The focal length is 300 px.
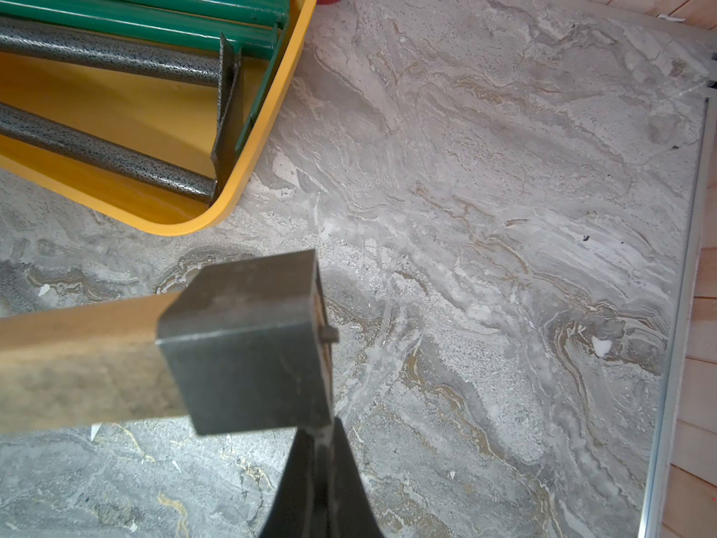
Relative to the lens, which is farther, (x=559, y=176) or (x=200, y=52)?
(x=559, y=176)

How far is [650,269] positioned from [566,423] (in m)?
0.170

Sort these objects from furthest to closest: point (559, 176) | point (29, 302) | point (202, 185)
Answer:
point (559, 176)
point (29, 302)
point (202, 185)

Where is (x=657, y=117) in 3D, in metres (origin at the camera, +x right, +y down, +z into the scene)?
(0.308, -0.147, 0.355)

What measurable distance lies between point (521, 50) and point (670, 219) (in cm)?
22.4

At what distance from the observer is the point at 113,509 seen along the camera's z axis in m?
0.257

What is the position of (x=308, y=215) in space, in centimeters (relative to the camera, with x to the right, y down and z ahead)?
(-5.2, -4.9, 29.3)

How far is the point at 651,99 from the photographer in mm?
354

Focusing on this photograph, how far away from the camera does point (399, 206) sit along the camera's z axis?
0.308 m

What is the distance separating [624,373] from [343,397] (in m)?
0.286

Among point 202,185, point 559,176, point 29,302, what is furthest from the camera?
point 559,176

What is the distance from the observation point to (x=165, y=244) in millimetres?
270

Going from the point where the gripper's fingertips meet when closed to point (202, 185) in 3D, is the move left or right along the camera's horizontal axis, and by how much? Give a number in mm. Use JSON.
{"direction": "left", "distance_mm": 112}

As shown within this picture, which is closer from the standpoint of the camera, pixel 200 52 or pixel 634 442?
pixel 200 52

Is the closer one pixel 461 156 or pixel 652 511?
pixel 461 156

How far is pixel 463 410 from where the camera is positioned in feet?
1.029

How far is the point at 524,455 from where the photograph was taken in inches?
12.70

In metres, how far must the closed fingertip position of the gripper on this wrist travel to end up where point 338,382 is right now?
0.207

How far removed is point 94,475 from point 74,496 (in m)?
0.026

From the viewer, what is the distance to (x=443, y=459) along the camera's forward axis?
0.309m

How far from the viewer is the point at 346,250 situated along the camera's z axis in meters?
0.298

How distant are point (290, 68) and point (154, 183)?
133 mm

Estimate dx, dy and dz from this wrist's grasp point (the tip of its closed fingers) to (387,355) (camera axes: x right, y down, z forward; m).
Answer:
(0.038, 0.030, 0.208)

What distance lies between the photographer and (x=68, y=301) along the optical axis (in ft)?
0.833

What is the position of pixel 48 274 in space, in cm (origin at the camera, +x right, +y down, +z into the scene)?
(-29.7, 0.5, 25.1)

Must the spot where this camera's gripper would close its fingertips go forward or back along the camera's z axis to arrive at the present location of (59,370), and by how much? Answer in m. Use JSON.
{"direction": "back", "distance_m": 0.027}

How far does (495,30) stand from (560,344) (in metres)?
0.308
